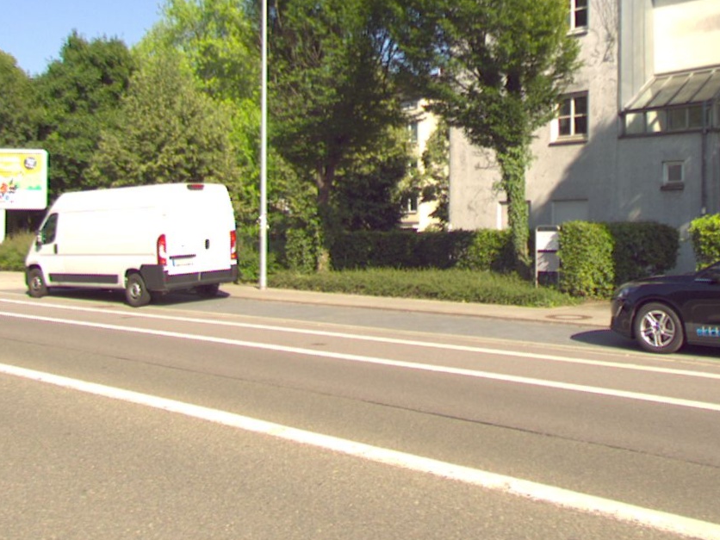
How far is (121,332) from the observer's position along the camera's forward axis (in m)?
13.3

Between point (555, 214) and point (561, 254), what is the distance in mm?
3649

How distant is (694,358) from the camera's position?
10221 millimetres

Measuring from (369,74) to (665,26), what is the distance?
826 centimetres

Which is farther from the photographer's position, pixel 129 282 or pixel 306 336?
pixel 129 282

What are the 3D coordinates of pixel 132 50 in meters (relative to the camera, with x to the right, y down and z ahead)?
(-14.40, -13.56, 54.38)

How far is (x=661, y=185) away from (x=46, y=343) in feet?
48.0

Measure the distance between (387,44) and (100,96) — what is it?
2825cm

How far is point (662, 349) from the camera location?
10.5m

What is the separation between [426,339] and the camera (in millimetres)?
12315

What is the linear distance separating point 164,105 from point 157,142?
1957mm

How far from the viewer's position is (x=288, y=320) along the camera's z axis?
15337 mm

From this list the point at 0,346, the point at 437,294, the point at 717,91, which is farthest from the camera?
the point at 717,91

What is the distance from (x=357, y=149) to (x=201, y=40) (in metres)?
30.6

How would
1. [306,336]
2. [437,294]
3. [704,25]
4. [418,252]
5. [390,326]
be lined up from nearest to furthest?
[306,336] → [390,326] → [437,294] → [704,25] → [418,252]

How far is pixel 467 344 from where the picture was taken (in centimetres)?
1184

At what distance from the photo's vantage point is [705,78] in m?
21.0

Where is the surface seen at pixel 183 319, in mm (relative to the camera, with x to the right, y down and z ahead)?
(-3239, 854, 16081)

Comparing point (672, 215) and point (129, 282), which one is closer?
point (129, 282)

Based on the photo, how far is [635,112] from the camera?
68.3ft

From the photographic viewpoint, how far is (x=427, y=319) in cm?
1509

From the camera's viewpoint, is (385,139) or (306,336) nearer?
(306,336)

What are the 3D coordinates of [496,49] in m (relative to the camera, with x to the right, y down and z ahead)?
(2.57, -4.04, 15.86)
